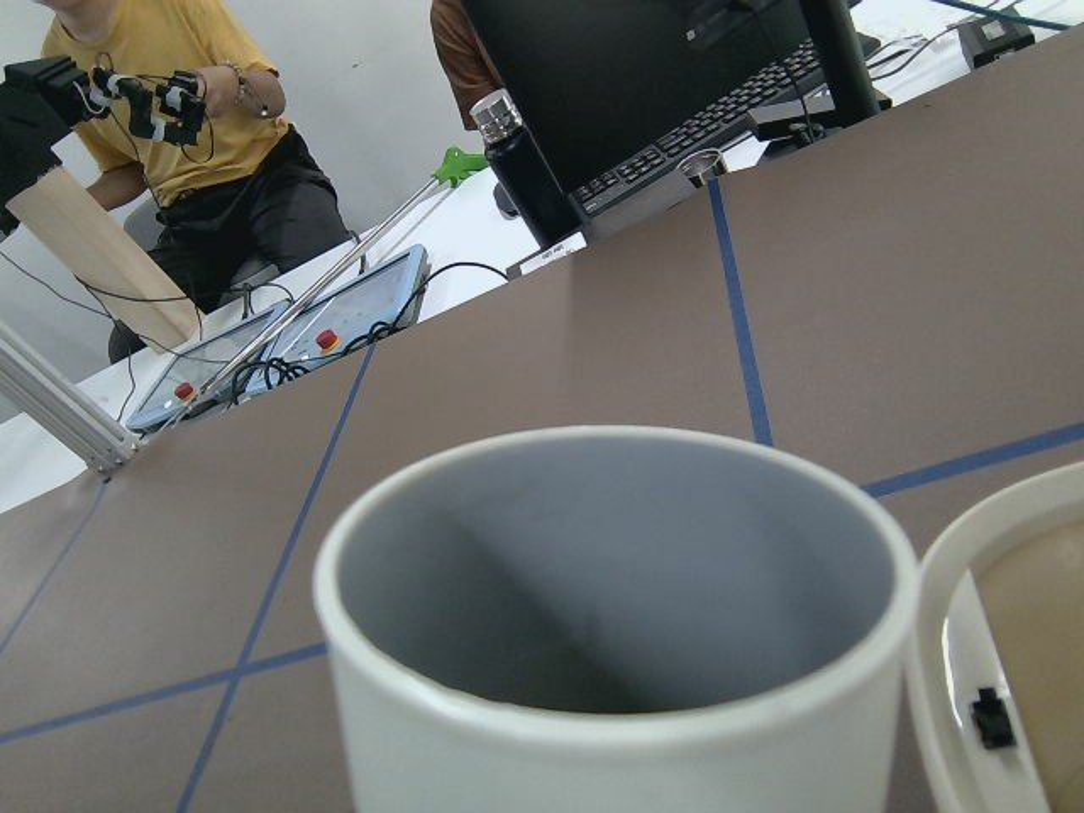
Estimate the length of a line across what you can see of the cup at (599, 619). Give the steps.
True size ≈ 8.3 cm
Endpoints: (319, 619), (913, 619)
Size in the image = 913 − 319 = 594 px
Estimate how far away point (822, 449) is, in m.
0.439
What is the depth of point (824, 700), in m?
0.097
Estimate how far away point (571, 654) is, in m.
0.167
